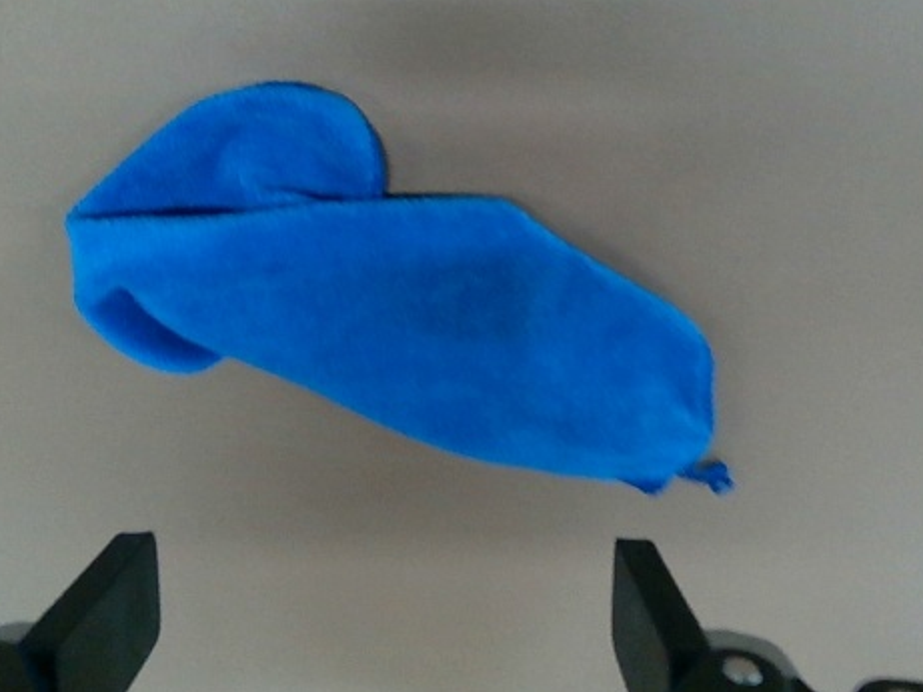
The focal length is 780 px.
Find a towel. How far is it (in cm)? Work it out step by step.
Location: (249, 239)
Edges: (94, 187), (710, 363)
Apparent span = sqrt((710 - 94)**2 + (363 - 187)**2) = 641 px
Actual span ~ 25.8 cm
Depth = focal length * actual span / apparent span = 780 * 25.8 / 641 = 31.4 cm
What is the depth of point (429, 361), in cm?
32.3
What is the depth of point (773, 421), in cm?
35.5
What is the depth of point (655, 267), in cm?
32.5
